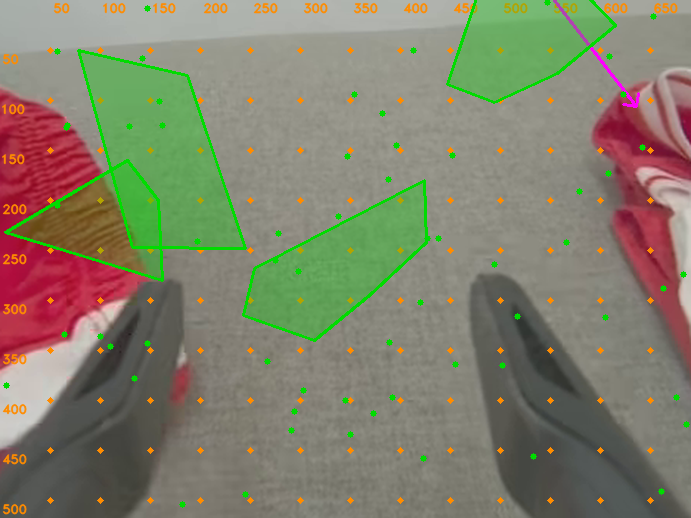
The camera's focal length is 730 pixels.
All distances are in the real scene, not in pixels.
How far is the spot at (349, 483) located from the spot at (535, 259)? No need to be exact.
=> 99 mm
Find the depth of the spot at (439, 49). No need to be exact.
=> 373 mm
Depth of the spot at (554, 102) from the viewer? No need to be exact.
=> 311 mm
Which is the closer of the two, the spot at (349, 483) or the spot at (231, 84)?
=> the spot at (349, 483)
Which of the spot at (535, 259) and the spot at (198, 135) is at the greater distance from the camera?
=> the spot at (198, 135)
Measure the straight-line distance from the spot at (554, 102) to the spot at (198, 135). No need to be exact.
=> 150 mm
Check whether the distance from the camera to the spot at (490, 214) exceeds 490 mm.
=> no
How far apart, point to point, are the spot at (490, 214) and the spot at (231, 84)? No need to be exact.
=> 153 mm
